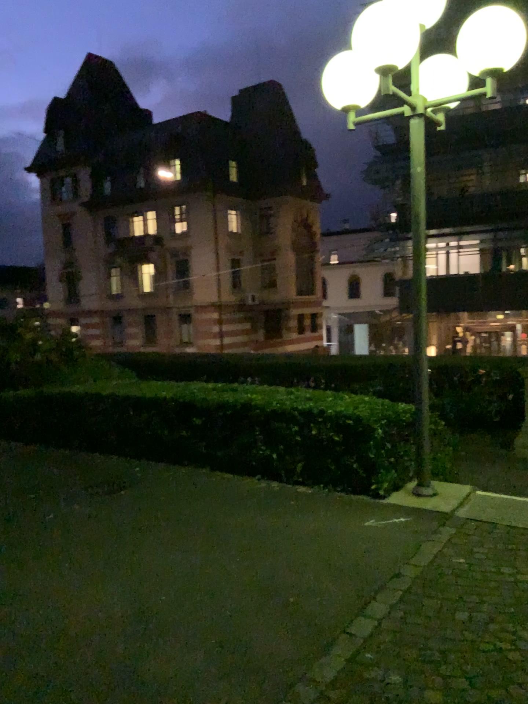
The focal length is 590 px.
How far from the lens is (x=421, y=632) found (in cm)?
290

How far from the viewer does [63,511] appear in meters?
4.92

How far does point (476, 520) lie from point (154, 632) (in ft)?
8.44

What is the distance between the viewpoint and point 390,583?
342 cm

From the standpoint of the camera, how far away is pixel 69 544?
13.8ft

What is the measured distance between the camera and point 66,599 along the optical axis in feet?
11.1

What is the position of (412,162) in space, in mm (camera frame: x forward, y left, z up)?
(4906, -1251, 1522)

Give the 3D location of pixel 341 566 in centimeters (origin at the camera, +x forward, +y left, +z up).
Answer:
(366, -49, -139)

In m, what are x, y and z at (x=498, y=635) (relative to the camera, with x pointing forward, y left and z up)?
(2.87, -1.15, -1.42)

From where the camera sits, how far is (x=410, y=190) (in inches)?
193

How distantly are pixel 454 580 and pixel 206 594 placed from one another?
1.45m

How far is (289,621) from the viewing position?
9.93 ft

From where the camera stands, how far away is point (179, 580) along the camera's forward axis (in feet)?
11.7

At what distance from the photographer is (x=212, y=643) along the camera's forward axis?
285 cm
